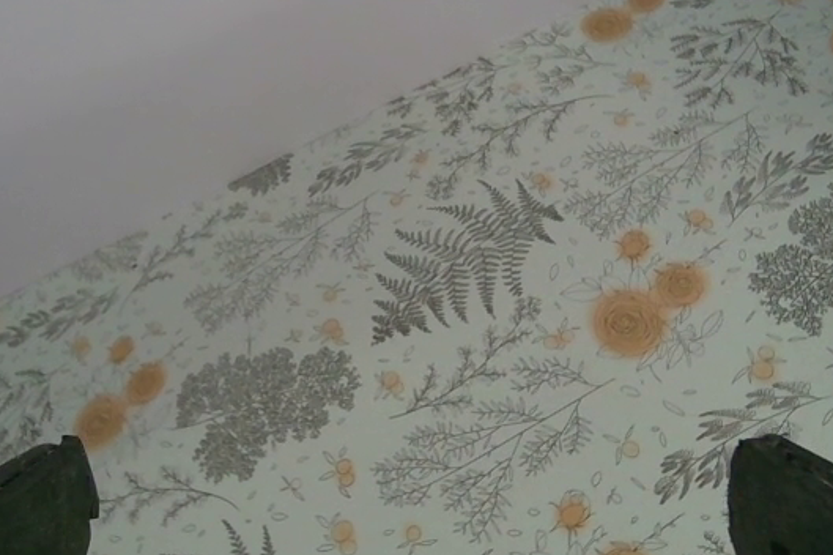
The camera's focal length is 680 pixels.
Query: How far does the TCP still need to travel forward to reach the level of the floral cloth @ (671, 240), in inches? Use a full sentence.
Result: For the fingertips to be even with the floral cloth @ (671, 240), the arm must advance 12.9 in.
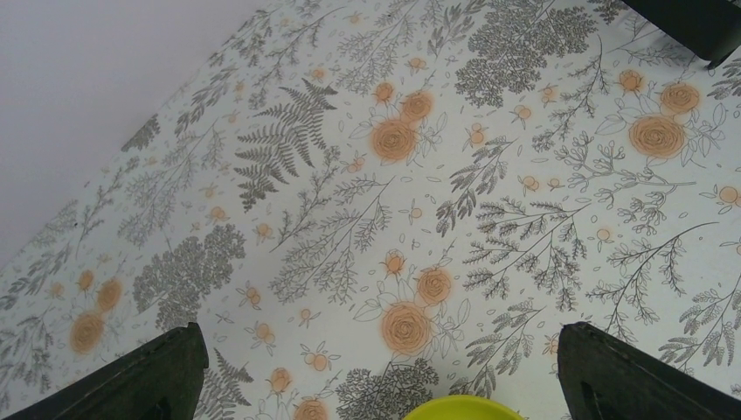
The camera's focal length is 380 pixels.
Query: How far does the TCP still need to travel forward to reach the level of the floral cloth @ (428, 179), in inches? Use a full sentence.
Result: For the fingertips to be even with the floral cloth @ (428, 179), the arm must advance 9.9 in.
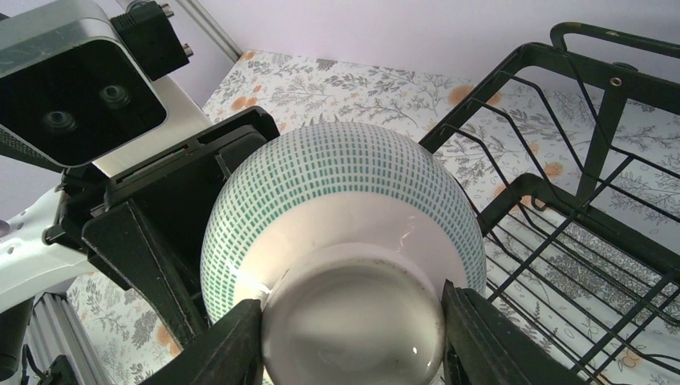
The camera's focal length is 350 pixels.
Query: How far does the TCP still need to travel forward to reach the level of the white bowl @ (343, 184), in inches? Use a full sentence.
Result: For the fingertips to be even with the white bowl @ (343, 184), the arm must advance 0.9 in.
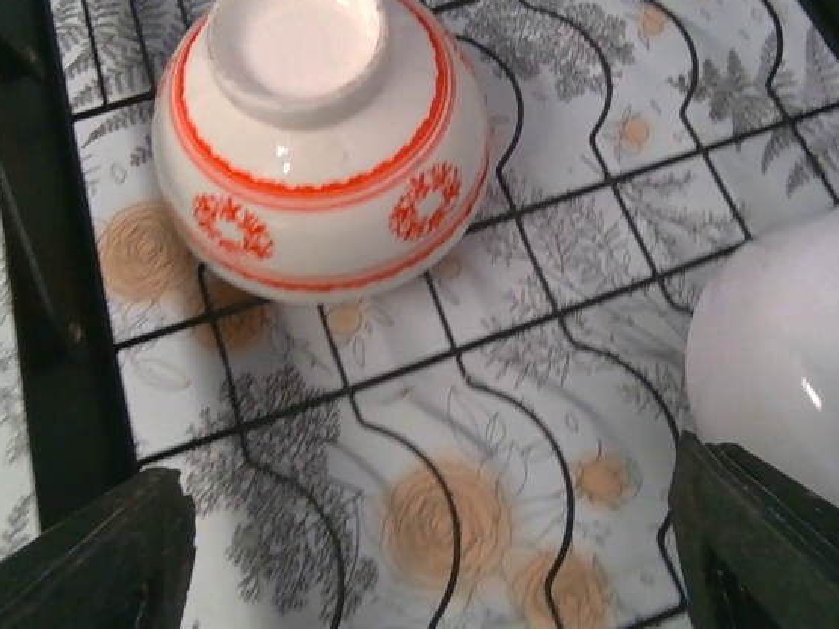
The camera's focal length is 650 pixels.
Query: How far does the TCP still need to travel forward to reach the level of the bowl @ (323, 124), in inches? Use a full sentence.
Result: For the fingertips to be even with the bowl @ (323, 124), the arm must advance 3.9 in.
